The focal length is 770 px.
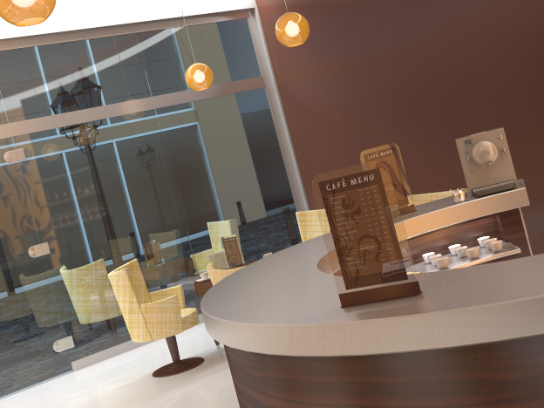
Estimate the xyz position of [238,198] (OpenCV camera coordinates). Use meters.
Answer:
(-0.40, -0.07, 9.30)

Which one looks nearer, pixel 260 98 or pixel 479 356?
pixel 479 356

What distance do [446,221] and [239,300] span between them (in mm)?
1649

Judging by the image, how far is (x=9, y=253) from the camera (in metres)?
7.86

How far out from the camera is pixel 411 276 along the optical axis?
7.55 feet

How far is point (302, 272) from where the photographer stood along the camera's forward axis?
10.8 feet

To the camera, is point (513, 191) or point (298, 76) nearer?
point (513, 191)

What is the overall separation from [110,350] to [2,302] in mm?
1236

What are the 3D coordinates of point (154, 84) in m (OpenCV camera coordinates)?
(-1.35, -1.38, 8.85)

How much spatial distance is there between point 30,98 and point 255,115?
2.74m

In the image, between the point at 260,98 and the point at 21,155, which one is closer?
the point at 21,155

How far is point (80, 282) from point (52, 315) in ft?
1.41

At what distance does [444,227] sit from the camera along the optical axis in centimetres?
423

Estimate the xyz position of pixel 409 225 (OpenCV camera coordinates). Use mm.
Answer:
(739, 114, 4163)

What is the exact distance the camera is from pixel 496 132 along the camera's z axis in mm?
4335

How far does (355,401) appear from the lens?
2.30 meters

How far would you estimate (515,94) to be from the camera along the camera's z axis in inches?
249

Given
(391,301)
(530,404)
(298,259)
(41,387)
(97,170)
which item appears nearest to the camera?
(530,404)

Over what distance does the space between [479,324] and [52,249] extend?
6720mm

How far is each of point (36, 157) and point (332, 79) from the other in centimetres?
334

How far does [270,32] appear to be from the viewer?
948cm

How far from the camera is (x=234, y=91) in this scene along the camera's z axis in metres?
9.40

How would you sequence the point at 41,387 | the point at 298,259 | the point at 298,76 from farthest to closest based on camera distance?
the point at 298,76 → the point at 41,387 → the point at 298,259
